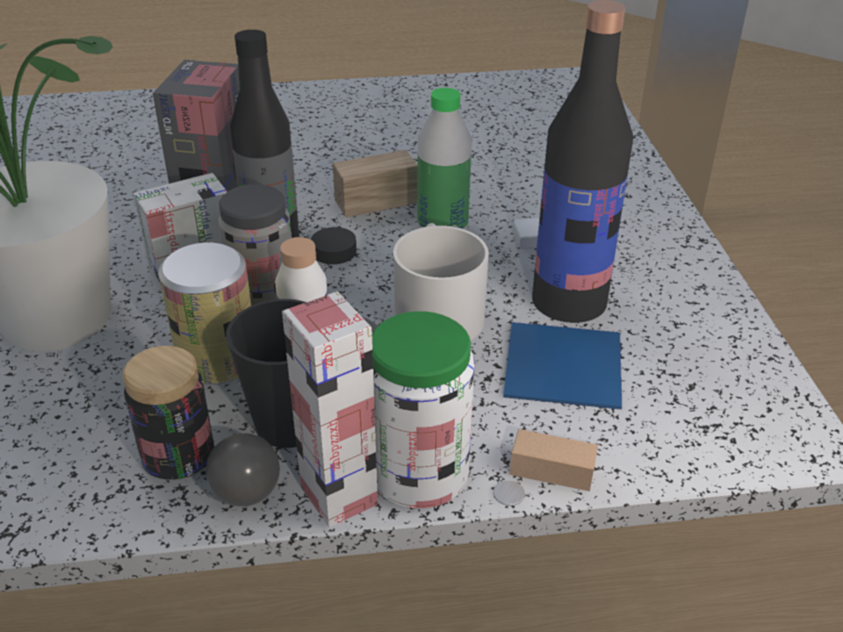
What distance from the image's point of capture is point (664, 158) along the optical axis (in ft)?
7.36

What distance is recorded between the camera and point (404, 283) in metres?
0.88

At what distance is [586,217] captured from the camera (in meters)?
0.86

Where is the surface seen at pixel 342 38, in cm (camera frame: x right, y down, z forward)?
(-26.9, -95.1, 327.1)

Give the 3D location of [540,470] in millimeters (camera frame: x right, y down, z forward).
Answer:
(96, 124, 767)

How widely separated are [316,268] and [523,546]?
89.0 centimetres

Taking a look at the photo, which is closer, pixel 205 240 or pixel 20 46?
pixel 205 240

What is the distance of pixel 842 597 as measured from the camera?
59.26 inches

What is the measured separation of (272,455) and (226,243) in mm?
237

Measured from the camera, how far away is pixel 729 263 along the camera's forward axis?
1.02 m

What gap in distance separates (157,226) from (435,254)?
0.27m

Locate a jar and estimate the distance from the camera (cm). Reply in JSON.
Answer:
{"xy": [168, 412], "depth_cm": 72.3}

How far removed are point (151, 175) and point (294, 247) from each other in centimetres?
40.7

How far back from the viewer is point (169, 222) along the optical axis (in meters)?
0.93

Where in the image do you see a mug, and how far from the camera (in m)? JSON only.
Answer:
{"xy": [442, 261], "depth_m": 0.950}

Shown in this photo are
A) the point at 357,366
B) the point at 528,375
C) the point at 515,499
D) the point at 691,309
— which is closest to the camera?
the point at 357,366

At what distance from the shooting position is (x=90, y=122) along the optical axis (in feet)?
4.16

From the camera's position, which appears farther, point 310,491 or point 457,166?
point 457,166

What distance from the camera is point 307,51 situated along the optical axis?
10.435 feet
